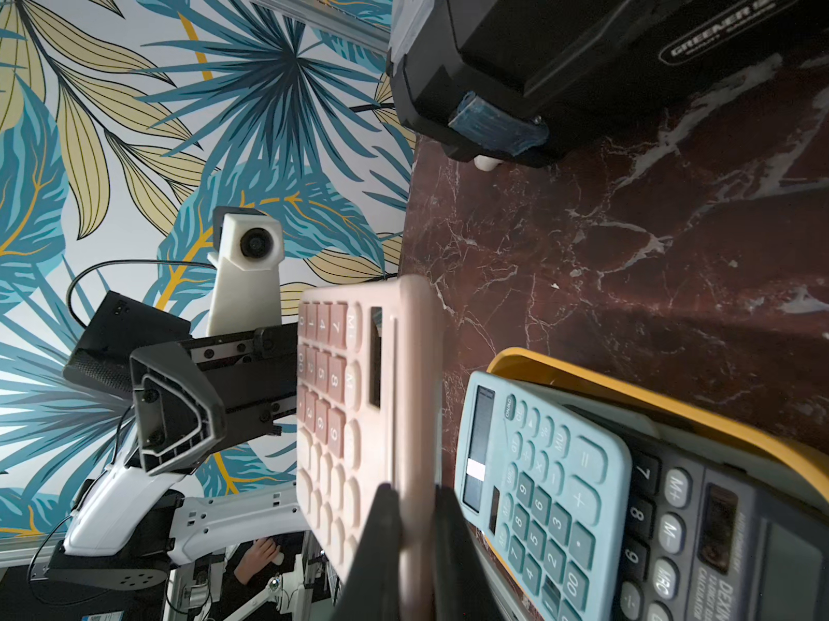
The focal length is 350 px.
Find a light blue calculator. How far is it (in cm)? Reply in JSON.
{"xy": [542, 471], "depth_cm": 22.3}
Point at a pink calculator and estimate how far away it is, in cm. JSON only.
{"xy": [369, 328], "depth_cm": 12.7}
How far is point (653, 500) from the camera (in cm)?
18.3
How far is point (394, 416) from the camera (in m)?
0.090
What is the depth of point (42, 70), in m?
0.557
